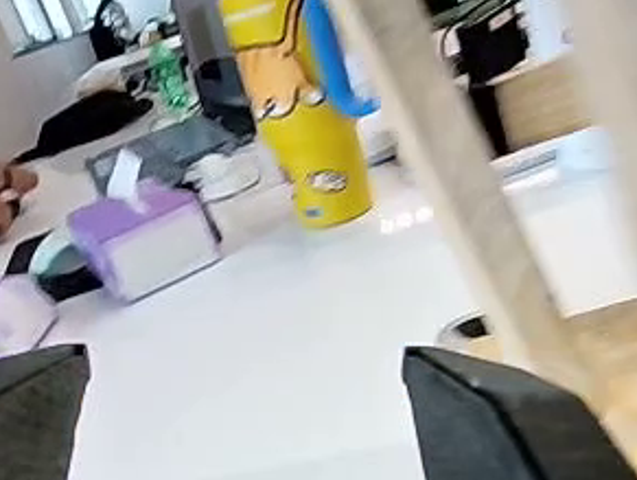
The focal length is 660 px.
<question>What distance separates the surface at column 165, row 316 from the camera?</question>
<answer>About 49.6 cm.</answer>
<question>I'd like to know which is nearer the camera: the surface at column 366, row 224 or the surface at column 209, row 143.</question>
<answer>The surface at column 366, row 224.</answer>
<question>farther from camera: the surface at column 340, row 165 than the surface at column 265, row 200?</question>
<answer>No.</answer>
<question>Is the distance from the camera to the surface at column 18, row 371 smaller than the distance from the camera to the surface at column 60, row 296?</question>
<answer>Yes.</answer>
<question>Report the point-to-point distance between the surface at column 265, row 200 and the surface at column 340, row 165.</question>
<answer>About 15.7 cm.</answer>
